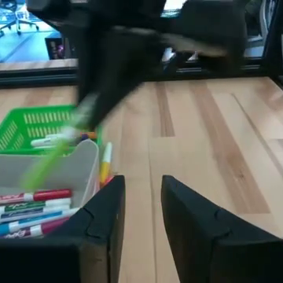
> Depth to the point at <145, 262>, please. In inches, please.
10.0 in
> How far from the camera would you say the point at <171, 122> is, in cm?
45.7 cm
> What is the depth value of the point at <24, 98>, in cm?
55.6 cm
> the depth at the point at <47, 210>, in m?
0.290 m
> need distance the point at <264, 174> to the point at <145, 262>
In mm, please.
201 mm
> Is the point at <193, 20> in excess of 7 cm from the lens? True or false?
True
